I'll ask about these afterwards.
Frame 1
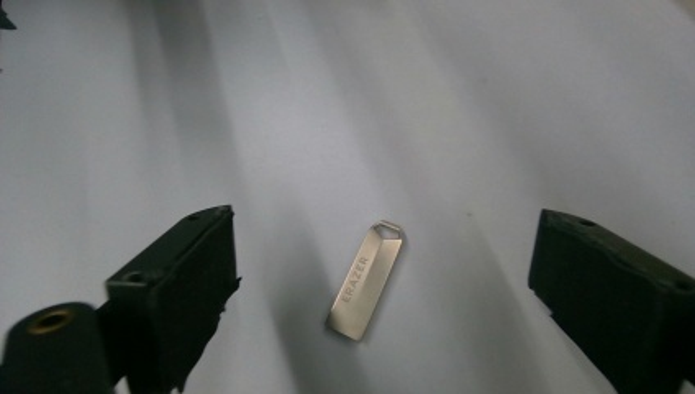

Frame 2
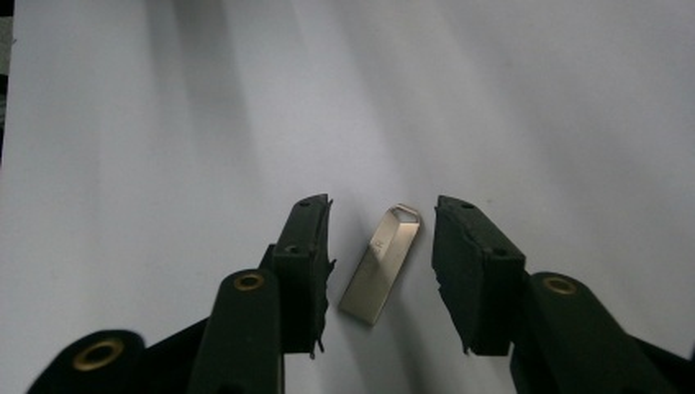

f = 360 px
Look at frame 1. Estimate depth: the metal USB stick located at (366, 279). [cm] 12
